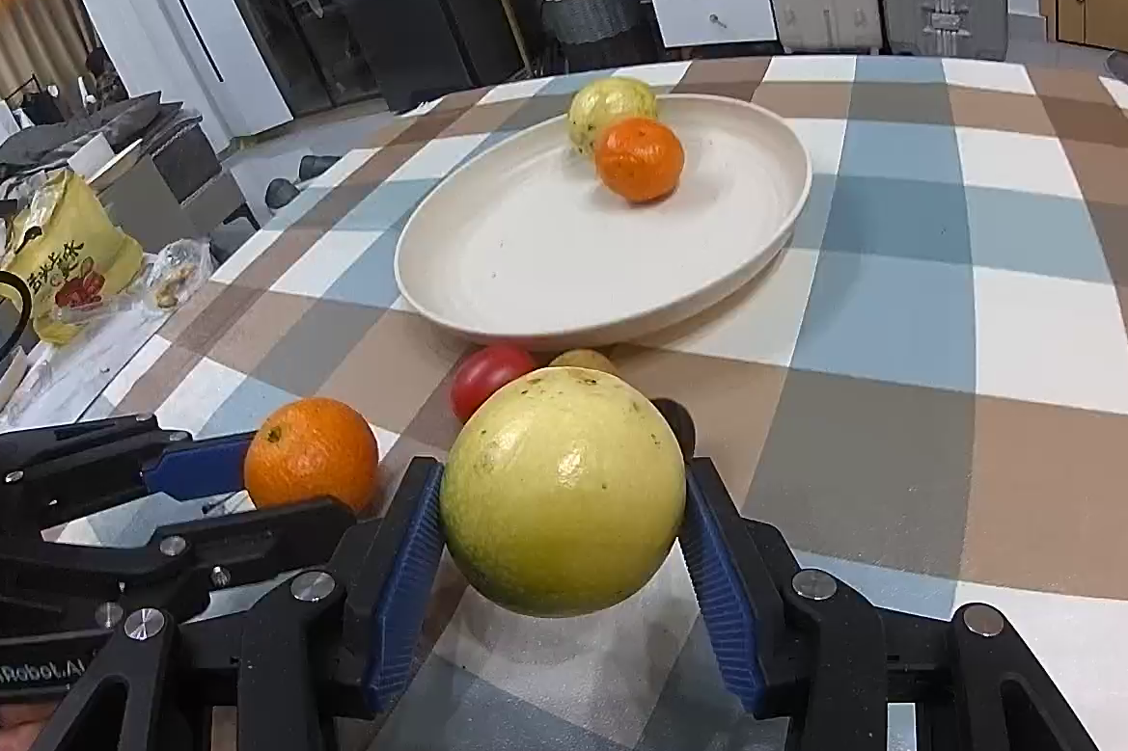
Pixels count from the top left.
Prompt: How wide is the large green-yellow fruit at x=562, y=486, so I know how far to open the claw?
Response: Looks like 1.7 inches.

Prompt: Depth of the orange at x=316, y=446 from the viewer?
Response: Maybe 5.7 inches.

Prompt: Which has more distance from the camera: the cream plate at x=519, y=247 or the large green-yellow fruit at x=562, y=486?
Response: That's the cream plate.

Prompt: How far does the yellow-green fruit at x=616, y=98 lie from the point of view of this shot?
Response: 12.5 inches.

